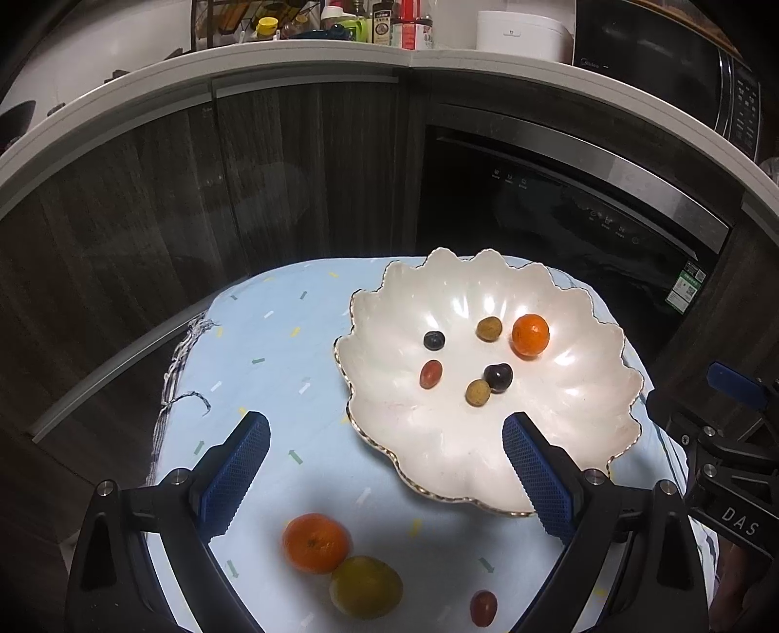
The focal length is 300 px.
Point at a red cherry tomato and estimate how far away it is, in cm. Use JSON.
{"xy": [430, 374], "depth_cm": 27.1}
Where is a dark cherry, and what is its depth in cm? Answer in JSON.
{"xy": [497, 377], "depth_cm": 25.9}
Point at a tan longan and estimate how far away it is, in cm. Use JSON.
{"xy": [489, 328], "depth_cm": 30.6}
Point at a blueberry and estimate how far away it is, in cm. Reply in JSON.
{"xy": [433, 340], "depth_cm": 30.3}
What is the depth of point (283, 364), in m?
0.298
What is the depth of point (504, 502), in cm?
16.6
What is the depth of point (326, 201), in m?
0.514
